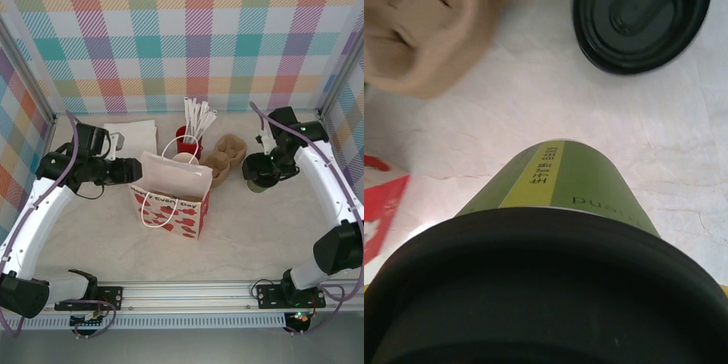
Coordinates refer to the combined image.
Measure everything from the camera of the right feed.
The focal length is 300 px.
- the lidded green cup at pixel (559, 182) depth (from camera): 3.4 inches
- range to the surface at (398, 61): 8.6 inches
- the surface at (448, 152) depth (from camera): 11.6 inches
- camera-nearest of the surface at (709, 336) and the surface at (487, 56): the surface at (709, 336)
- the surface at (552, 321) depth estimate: 1.9 inches
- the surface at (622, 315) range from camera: 2.1 inches
